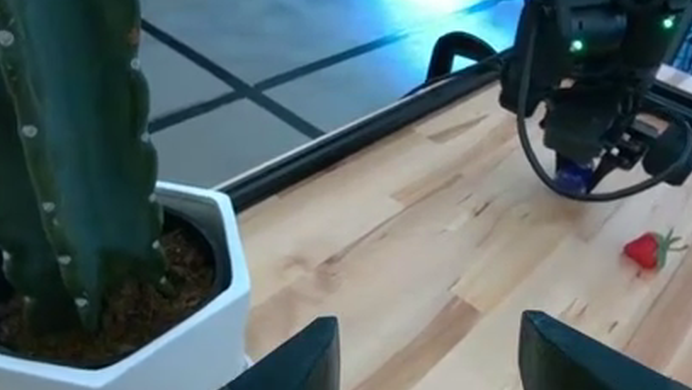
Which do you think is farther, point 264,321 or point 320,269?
point 320,269

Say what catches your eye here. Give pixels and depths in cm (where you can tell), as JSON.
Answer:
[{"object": "tiny red strawberry", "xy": [648, 249], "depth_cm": 50.0}, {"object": "white hexagonal pot", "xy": [150, 331]}, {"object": "ribbed green cactus", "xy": [50, 118], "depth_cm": 18.7}]

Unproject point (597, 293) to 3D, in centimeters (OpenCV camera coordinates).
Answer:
(22.5, 8.8, 47.4)

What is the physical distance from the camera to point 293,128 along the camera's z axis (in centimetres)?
225.9

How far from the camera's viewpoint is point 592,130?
0.458m

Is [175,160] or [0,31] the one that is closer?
[0,31]

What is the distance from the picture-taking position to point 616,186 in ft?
1.930

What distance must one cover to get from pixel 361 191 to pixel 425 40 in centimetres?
270.4

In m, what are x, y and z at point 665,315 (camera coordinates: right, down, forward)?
(0.281, 0.106, 0.461)

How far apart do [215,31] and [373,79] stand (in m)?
0.867

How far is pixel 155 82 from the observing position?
245.2 centimetres

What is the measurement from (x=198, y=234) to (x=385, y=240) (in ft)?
0.750

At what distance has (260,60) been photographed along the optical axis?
2.707 m

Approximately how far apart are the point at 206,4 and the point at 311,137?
4.564 ft

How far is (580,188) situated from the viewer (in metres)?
0.547

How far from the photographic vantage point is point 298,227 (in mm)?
507

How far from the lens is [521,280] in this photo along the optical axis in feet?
1.571

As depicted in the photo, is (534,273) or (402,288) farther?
(534,273)
